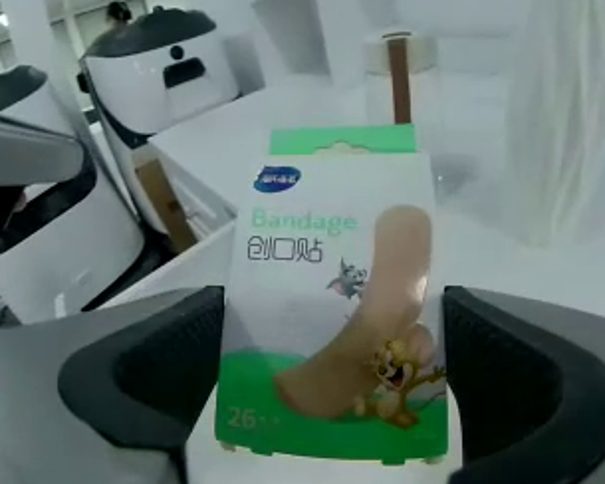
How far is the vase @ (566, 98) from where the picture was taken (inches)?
About 4.6in from the camera.

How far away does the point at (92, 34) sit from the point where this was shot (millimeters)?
It's about 3104mm away.

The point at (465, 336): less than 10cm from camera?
Yes.

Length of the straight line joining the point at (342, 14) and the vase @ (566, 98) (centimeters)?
That's roughly 54.4cm.

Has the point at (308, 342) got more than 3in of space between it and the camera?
Yes.

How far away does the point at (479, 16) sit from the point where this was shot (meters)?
It's roughly 0.438m from the lens.

